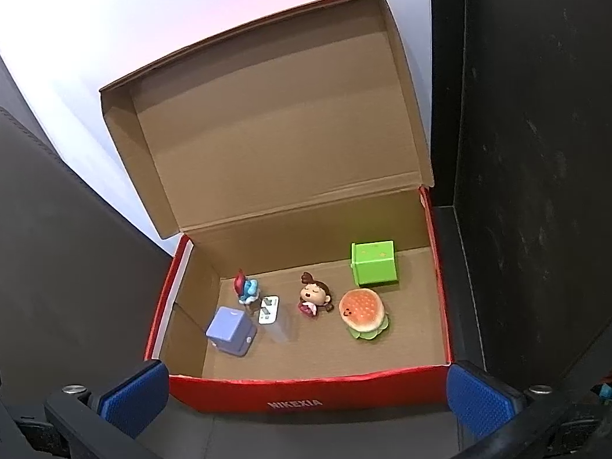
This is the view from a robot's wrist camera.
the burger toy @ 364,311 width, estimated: 48 millimeters
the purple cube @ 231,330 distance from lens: 490 millimeters
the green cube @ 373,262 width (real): 53 millimeters
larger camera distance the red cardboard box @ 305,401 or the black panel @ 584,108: the red cardboard box
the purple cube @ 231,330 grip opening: 53 millimeters
